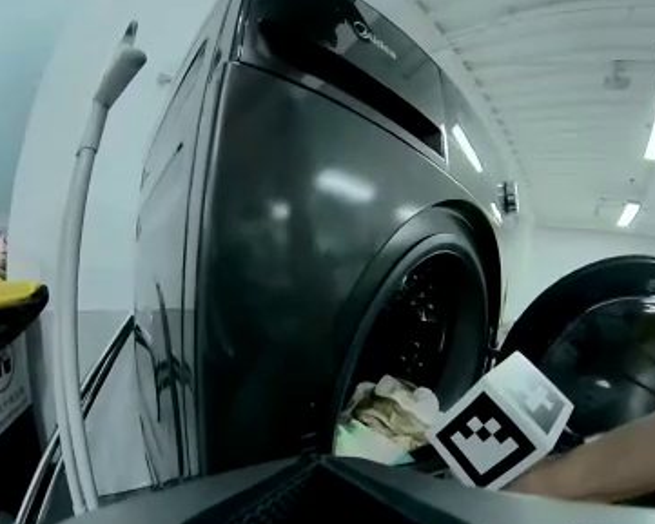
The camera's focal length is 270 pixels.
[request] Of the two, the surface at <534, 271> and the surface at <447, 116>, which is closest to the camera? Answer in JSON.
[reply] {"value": "surface at <447, 116>"}
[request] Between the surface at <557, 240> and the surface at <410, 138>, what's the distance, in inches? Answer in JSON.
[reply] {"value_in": 252.1}
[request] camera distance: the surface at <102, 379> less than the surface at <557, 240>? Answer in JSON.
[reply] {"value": true}
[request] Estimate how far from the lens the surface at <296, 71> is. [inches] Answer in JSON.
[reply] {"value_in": 6.1}
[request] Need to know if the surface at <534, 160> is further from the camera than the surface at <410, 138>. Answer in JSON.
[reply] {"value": true}
